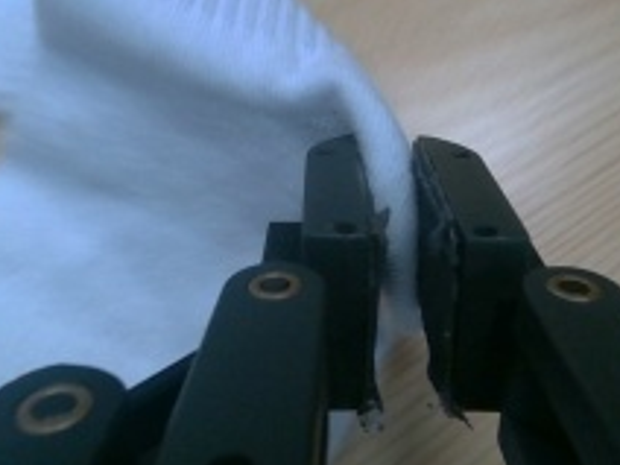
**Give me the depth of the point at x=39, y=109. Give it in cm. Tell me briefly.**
Measured from the camera, the point at x=39, y=109 is 12 cm away.

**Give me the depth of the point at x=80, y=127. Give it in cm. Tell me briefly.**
Measured from the camera, the point at x=80, y=127 is 11 cm away.

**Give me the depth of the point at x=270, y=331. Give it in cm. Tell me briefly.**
Measured from the camera, the point at x=270, y=331 is 7 cm away.

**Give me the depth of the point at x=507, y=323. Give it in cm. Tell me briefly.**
Measured from the camera, the point at x=507, y=323 is 8 cm away.

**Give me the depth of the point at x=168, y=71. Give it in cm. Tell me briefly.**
Measured from the camera, the point at x=168, y=71 is 11 cm away.

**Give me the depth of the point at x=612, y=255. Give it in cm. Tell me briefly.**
Measured from the camera, the point at x=612, y=255 is 13 cm away.

